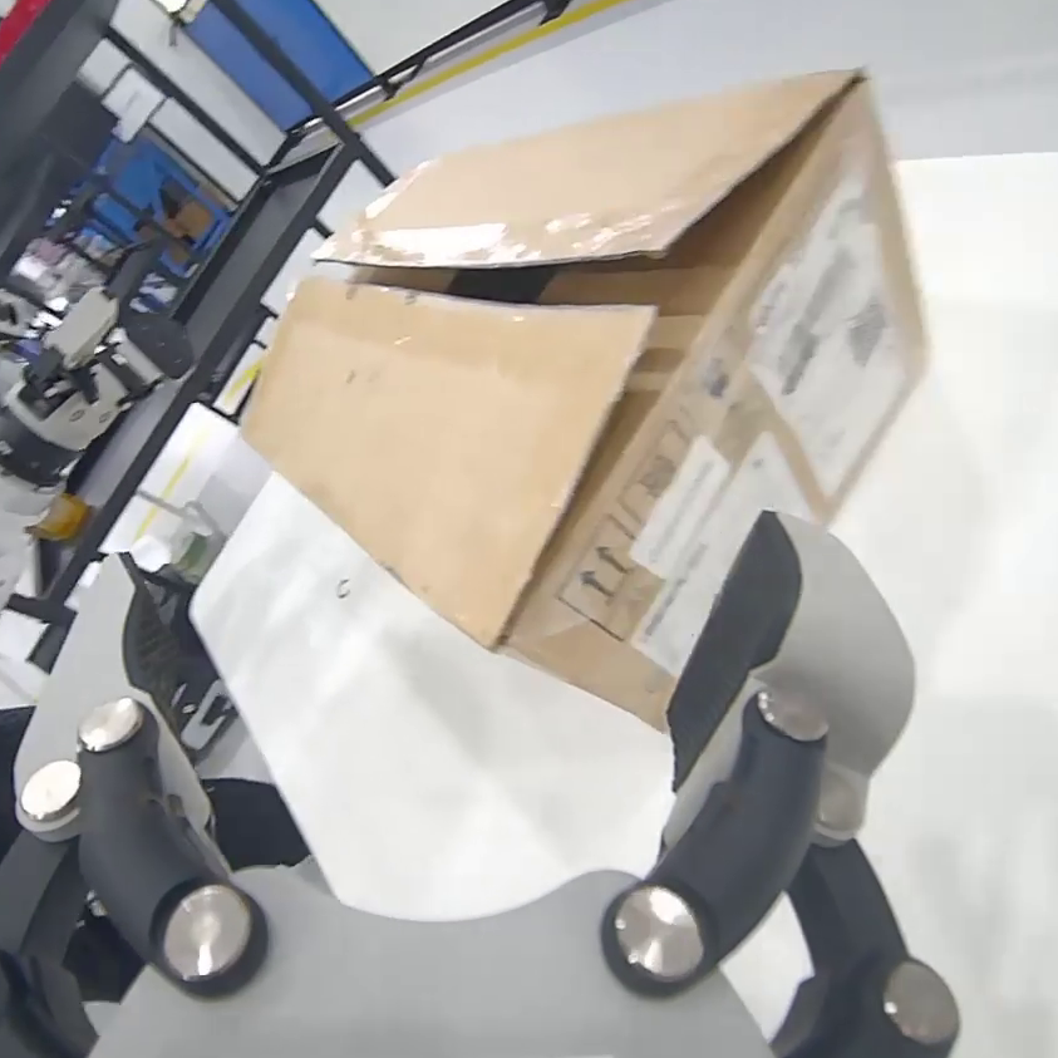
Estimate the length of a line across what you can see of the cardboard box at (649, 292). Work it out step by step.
Real span ≈ 24.2 cm
Edge pixels: (409, 588), (829, 72)
Apparent span = √((829 − 409)² + (588 − 72)²) = 665 px
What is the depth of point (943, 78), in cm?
114.9
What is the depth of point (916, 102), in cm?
116.9
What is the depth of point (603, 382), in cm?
19.0
